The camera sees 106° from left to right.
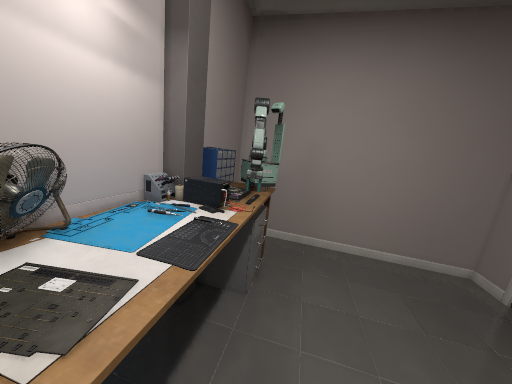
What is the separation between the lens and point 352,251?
2.31m

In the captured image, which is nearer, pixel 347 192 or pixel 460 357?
pixel 460 357

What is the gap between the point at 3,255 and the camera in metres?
0.48

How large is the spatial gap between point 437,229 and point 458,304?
729mm

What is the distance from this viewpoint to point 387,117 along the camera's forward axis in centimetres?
200.1

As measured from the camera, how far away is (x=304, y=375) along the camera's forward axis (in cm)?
98.0

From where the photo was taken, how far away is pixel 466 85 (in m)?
1.80

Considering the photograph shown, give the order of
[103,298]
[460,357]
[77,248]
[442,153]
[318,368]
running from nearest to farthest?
[103,298]
[77,248]
[318,368]
[460,357]
[442,153]

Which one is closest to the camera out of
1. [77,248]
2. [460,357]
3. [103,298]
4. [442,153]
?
[103,298]

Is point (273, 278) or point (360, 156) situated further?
point (360, 156)

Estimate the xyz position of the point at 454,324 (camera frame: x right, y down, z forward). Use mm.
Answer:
(1444, 964, 1419)

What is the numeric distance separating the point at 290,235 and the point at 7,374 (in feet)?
7.74

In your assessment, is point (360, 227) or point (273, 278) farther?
point (360, 227)

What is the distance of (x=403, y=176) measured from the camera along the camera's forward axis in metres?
2.06

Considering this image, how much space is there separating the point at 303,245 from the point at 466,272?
1684 mm

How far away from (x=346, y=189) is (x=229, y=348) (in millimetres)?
1867

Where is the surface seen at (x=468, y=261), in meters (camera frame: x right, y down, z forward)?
(2.232, 0.730, 2.049)

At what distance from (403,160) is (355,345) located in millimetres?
1786

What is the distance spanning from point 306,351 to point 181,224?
40.12 inches

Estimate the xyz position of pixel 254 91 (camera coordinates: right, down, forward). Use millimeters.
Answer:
(-18, -1173, 2277)

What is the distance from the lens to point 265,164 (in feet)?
4.86

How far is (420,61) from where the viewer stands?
6.091 feet

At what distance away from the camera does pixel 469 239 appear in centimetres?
201.2
